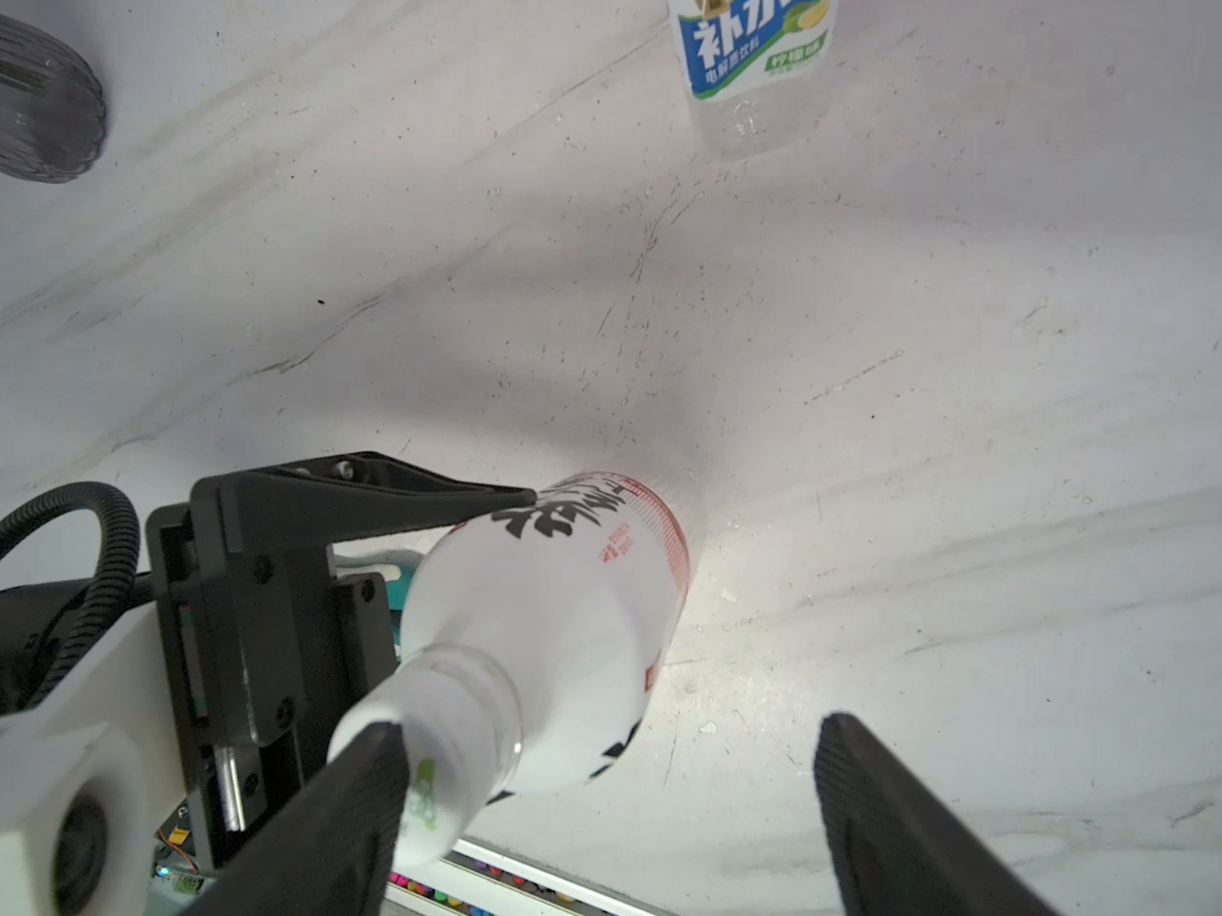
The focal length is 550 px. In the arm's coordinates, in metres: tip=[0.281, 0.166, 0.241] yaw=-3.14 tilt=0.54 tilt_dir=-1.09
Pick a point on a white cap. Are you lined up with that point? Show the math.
White cap: pixel (449, 699)
Going straight down, the gripper lands at: (667, 633)
Offset right in the picture ≈ -0.031 m
Offset up in the picture ≈ 0.004 m
Picture right, in the arm's axes = (cos(yaw), sin(yaw)) = (cos(-3.14), sin(-3.14)) = (-1.000, -0.002)
Picture up, in the arm's axes = (-sin(yaw), cos(yaw)) = (0.002, -1.000)
Move = offset right × picture right + offset up × picture up = -0.031 × (-1.000, -0.002) + 0.004 × (0.002, -1.000) = (0.031, -0.004) m
Target = tip + move = (0.281, 0.166) + (0.031, -0.004) = (0.312, 0.162) m
Length of the move = √(0.031² + (-0.004)²) = 0.031 m
Lined up (within 0.02 m)? 0.031 ≥ 0.02, so no
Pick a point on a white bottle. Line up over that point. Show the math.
White bottle: pixel (542, 607)
Going straight down, the gripper lands at: (667, 633)
Offset right in the picture ≈ -0.026 m
Offset up in the picture ≈ 0.011 m
Picture right, in the arm's axes = (cos(yaw), sin(yaw)) = (cos(-3.14), sin(-3.14)) = (-1.000, -0.002)
Picture up, in the arm's axes = (-sin(yaw), cos(yaw)) = (0.002, -1.000)
Move = offset right × picture right + offset up × picture up = -0.026 × (-1.000, -0.002) + 0.011 × (0.002, -1.000) = (0.026, -0.011) m
Target = tip + move = (0.281, 0.166) + (0.026, -0.011) = (0.307, 0.155) m
Length of the move = √(0.026² + (-0.011)²) = 0.028 m
Lined up already (within 0.02 m)? 0.028 ≥ 0.02, so no
